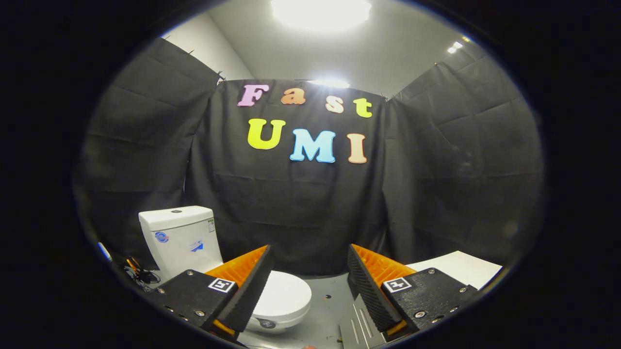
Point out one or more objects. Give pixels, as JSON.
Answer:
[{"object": "flat white board", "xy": [458, 269]}, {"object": "bright ceiling light", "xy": [320, 12]}, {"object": "toilet", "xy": [282, 296]}, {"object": "white tank", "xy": [179, 237]}, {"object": "grey floor", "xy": [325, 310]}]

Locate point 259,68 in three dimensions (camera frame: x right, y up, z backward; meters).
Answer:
(-1.022, 2.277, -2.035)

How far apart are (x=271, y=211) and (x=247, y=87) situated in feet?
4.56

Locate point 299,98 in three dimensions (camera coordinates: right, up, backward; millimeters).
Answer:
(-145, 849, -1295)

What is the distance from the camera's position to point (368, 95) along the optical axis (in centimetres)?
137.8

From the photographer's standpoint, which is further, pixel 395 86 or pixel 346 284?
pixel 395 86

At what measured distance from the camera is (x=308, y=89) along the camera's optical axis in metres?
1.32

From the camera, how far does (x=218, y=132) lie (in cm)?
109.0

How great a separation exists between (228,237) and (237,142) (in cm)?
92.3

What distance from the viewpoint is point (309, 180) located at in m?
1.21

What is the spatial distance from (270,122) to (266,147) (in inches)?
10.54

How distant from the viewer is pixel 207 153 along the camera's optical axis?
1069 mm

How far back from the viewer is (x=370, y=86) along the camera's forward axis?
2.19 m

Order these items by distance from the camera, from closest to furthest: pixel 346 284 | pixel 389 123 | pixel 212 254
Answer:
pixel 212 254, pixel 346 284, pixel 389 123

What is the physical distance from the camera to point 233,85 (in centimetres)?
117.0

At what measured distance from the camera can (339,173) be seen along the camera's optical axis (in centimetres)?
124.1

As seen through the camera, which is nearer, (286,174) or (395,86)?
(286,174)

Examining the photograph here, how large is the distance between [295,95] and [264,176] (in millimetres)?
912
